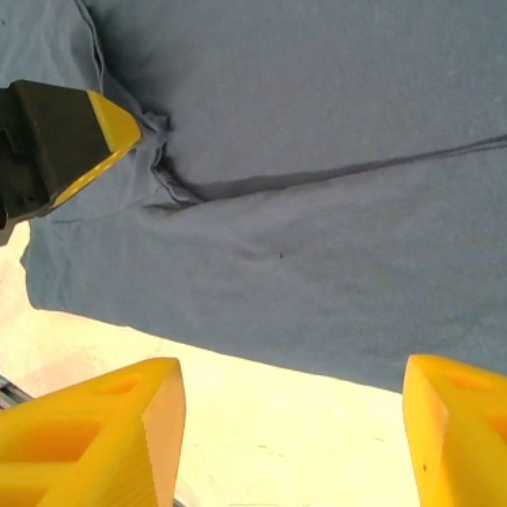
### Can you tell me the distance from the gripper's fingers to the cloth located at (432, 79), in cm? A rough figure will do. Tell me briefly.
Estimated at 15 centimetres.

